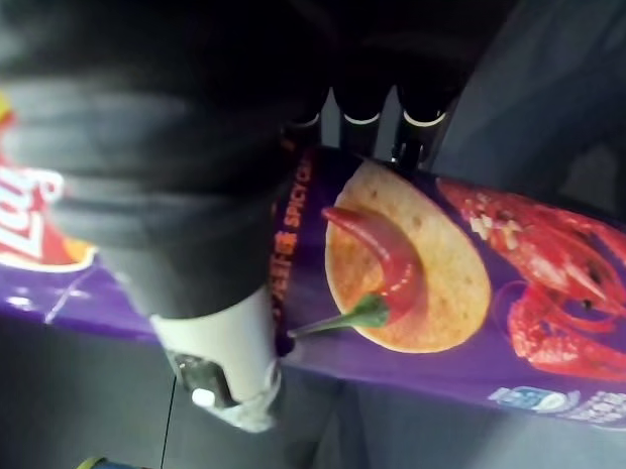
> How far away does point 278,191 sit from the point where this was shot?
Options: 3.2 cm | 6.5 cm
6.5 cm
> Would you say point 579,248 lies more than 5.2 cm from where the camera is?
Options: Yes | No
Yes
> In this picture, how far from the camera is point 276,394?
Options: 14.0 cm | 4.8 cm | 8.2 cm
8.2 cm
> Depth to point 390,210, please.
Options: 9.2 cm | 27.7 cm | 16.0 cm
9.2 cm
